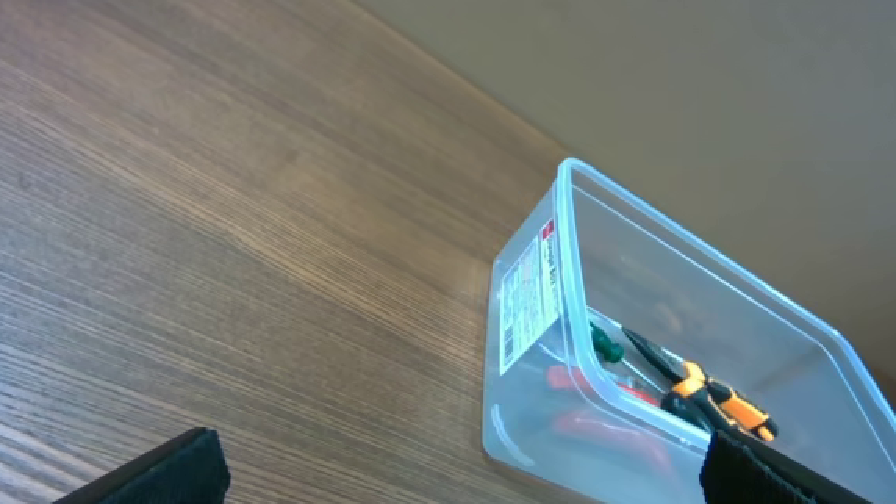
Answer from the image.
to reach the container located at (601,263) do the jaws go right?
Yes.
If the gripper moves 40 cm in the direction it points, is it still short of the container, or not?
No.
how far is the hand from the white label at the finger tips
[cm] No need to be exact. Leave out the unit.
21
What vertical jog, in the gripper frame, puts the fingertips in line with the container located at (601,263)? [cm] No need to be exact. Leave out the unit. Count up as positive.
-9
